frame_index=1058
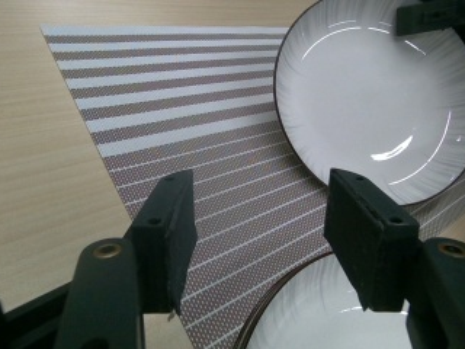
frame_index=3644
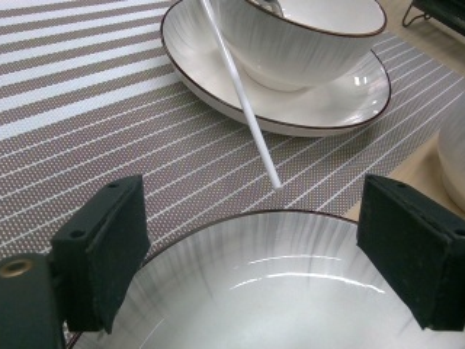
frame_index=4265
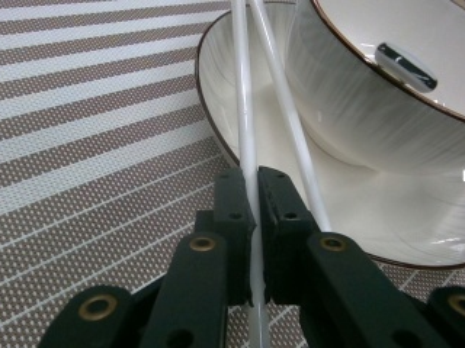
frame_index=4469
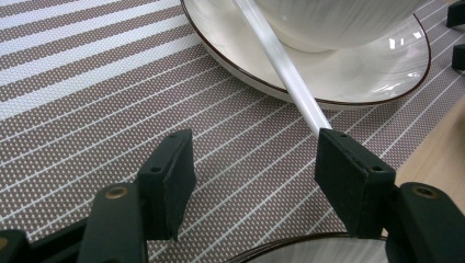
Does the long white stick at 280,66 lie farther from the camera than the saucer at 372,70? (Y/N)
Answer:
N
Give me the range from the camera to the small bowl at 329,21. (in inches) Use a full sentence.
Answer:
Relative to the camera, the small bowl at 329,21 sits at a depth of 4.9 inches.
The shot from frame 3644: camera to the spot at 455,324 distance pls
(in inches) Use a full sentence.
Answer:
The distance between the lens and the spot at 455,324 is 2.8 inches.
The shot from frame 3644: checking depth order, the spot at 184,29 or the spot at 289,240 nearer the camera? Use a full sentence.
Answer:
Of the spot at 184,29 and the spot at 289,240, the one in front from the camera's view is the spot at 289,240.
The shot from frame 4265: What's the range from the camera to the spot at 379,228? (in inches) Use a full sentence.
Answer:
The spot at 379,228 sits 6.2 inches from the camera.
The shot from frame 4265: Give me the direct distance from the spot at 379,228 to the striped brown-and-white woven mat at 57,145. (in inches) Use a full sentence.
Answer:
The distance separating the spot at 379,228 and the striped brown-and-white woven mat at 57,145 is roughly 6.2 inches.
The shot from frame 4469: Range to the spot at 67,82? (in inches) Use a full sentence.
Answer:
The spot at 67,82 has a depth from the camera of 5.5 inches.
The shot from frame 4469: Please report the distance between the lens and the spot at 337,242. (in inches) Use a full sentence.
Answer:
The range from the camera to the spot at 337,242 is 3.2 inches.
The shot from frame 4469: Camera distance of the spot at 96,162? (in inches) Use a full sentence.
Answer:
The spot at 96,162 lies at roughly 4.7 inches from the camera.
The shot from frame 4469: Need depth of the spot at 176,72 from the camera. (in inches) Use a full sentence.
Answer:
The estimated depth of the spot at 176,72 from the camera is 6.2 inches.
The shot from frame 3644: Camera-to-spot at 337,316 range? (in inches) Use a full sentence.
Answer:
The photo places the spot at 337,316 at a depth of 5.6 inches.
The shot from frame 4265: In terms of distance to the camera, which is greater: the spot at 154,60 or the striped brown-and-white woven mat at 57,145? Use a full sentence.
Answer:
For the spot at 154,60 versus the striped brown-and-white woven mat at 57,145, the deeper object is the spot at 154,60.
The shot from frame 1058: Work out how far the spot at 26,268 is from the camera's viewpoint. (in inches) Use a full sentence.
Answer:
In camera coordinates, the spot at 26,268 has a depth of 5.9 inches.
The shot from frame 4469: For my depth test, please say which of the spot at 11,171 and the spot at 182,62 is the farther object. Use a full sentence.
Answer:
From the camera's viewpoint, the farther of the spot at 11,171 and the spot at 182,62 is the spot at 182,62.
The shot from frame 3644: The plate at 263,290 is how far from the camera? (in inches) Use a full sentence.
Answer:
The photo places the plate at 263,290 at a depth of 5.5 inches.
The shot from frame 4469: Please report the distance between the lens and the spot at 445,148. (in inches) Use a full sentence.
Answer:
The camera sees the spot at 445,148 at a depth of 6.5 inches.
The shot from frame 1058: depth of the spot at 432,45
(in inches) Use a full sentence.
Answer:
The range from the camera to the spot at 432,45 is 10.9 inches.
